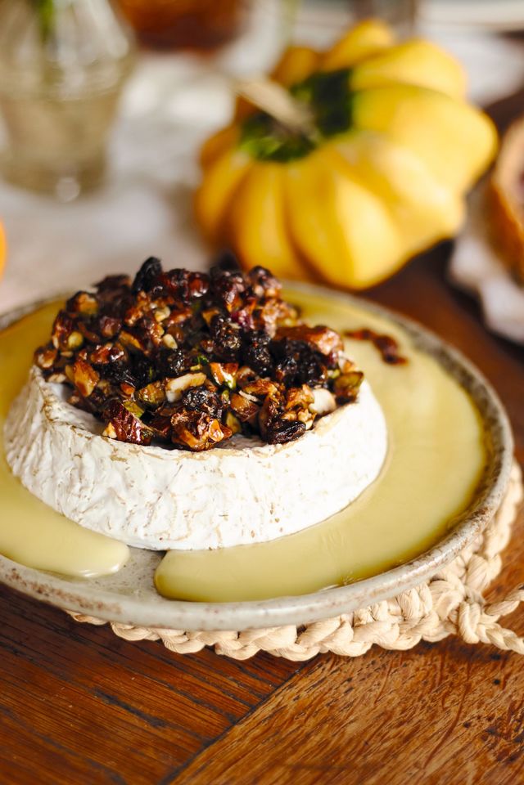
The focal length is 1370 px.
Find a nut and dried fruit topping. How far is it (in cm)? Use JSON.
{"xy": [196, 358], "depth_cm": 40.1}
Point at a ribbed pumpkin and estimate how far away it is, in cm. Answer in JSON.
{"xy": [348, 162], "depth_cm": 55.1}
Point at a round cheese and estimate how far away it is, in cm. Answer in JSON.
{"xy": [188, 478], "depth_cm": 38.4}
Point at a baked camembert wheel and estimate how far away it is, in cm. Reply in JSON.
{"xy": [195, 412], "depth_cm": 38.5}
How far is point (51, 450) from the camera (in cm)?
39.7
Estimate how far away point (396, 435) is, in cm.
43.5
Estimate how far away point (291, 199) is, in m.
0.55
